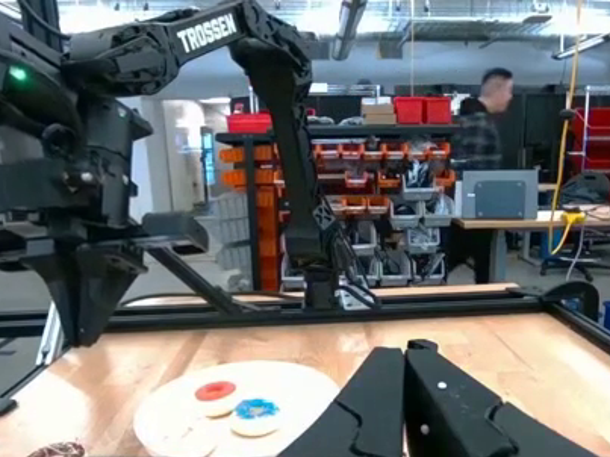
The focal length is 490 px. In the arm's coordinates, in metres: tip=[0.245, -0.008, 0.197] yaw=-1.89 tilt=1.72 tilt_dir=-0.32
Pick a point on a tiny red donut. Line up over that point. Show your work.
Tiny red donut: at (215, 391)
Spot straight below the gripper: below the image
Offset right in the image ≈ -0.158 m
Offset up in the image ≈ 0.365 m
Image right, in the arm's axes = (cos(yaw), sin(yaw)) = (cos(-1.89), sin(-1.89)) = (-0.314, -0.949)
Image up, in the arm's axes = (-sin(yaw), cos(yaw)) = (0.949, -0.314)
Move = offset right * image right + offset up * image up = -0.158 * (-0.314, -0.949) + 0.365 * (0.949, -0.314) = (0.396, 0.035) m
Goal = tip + move = (0.245, -0.008) + (0.396, 0.035) = (0.641, 0.027) m
Distance to move = sqrt(0.396^2 + 0.035^2) = 0.398 m
Lined up to begin with (within 0.02 m)? 0.398 >= 0.02, so no
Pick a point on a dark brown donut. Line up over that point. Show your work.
Dark brown donut: at (53, 451)
Spot straight below the gripper: below the image
Offset right in the image ≈ -0.278 m
Offset up in the image ≈ 0.278 m
Image right, in the arm's axes = (cos(yaw), sin(yaw)) = (cos(-1.89), sin(-1.89)) = (-0.314, -0.949)
Image up, in the arm's axes = (-sin(yaw), cos(yaw)) = (0.949, -0.314)
Move = offset right * image right + offset up * image up = -0.278 * (-0.314, -0.949) + 0.278 * (0.949, -0.314) = (0.351, 0.177) m
Goal = tip + move = (0.245, -0.008) + (0.351, 0.177) = (0.596, 0.169) m
Distance to move = sqrt(0.351^2 + 0.177^2) = 0.393 m
Lined up to begin with (within 0.02 m)? 0.393 >= 0.02, so no
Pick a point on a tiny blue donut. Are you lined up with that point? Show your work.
Tiny blue donut: at (252, 409)
Spot straight below the gripper: below the image
Offset right in the image ≈ -0.115 m
Offset up in the image ≈ 0.335 m
Image right, in the arm's axes = (cos(yaw), sin(yaw)) = (cos(-1.89), sin(-1.89)) = (-0.314, -0.949)
Image up, in the arm's axes = (-sin(yaw), cos(yaw)) = (0.949, -0.314)
Move = offset right * image right + offset up * image up = -0.115 * (-0.314, -0.949) + 0.335 * (0.949, -0.314) = (0.354, 0.004) m
Goal = tip + move = (0.245, -0.008) + (0.354, 0.004) = (0.599, -0.004) m
Distance to move = sqrt(0.354^2 + 0.004^2) = 0.354 m
Lined up (within 0.02 m)? 0.354 >= 0.02, so no
